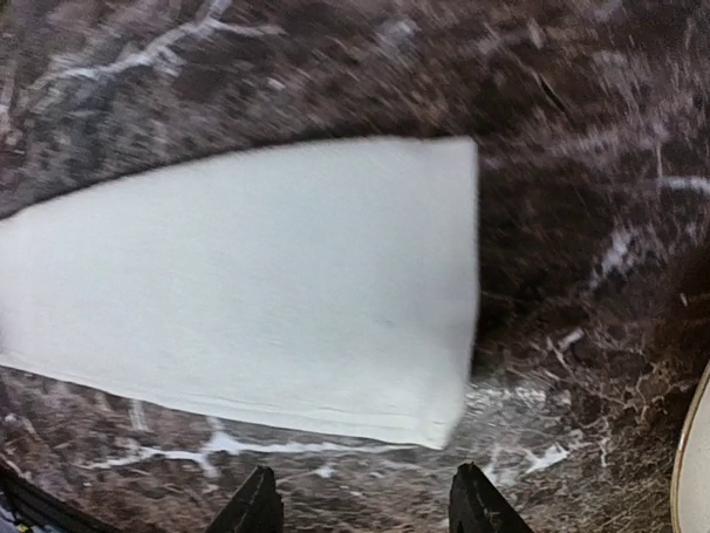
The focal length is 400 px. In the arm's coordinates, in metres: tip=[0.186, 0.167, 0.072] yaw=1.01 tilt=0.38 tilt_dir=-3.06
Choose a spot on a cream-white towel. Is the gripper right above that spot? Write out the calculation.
Cream-white towel: pixel (289, 286)
Where the gripper would land: (404, 388)
Error right in the picture ≈ -0.047 m
Error up in the picture ≈ 0.040 m
Picture right, in the arm's axes = (cos(yaw), sin(yaw)) = (cos(1.01), sin(1.01)) = (0.532, 0.847)
Picture up, in the arm's axes = (-sin(yaw), cos(yaw)) = (-0.847, 0.532)
Move = error right × picture right + error up × picture up = -0.047 × (0.532, 0.847) + 0.040 × (-0.847, 0.532) = (-0.059, -0.019) m
Target = tip + move = (0.186, 0.167) + (-0.059, -0.019) = (0.127, 0.148) m
Length of the move = √((-0.059)² + (-0.019)²) = 0.062 m
Lined up (within 0.02 m)? 0.062 ≥ 0.02, so no
